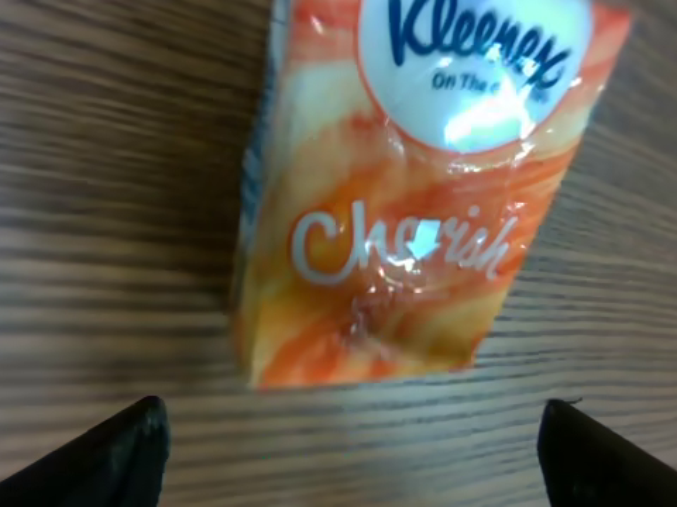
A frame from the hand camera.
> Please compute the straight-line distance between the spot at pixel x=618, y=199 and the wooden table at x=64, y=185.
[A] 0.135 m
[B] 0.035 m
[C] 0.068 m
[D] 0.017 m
A
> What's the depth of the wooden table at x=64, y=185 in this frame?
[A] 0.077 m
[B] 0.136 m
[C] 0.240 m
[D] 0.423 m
A
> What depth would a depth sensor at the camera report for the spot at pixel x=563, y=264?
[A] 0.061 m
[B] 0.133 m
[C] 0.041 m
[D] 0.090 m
B
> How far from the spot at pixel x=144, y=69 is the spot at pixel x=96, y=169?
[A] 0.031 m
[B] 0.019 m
B
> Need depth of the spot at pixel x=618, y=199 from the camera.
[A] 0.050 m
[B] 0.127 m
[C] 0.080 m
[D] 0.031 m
B
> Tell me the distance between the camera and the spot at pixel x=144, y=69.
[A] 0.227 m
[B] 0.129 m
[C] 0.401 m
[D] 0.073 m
D
